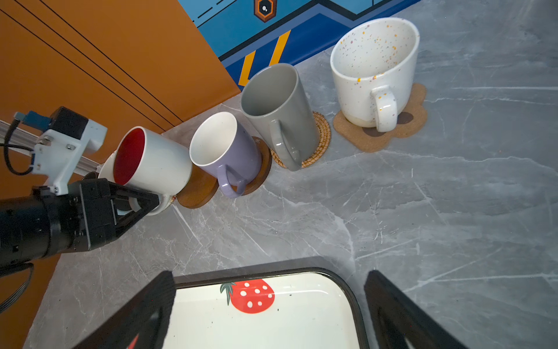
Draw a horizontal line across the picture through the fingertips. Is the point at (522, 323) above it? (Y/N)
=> N.
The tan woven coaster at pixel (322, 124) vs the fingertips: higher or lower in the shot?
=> Higher.
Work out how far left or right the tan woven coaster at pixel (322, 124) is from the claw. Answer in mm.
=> Right by 87 millimeters.
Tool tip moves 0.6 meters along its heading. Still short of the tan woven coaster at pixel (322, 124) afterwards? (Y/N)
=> N.
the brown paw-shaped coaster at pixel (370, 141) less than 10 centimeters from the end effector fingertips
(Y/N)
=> N.
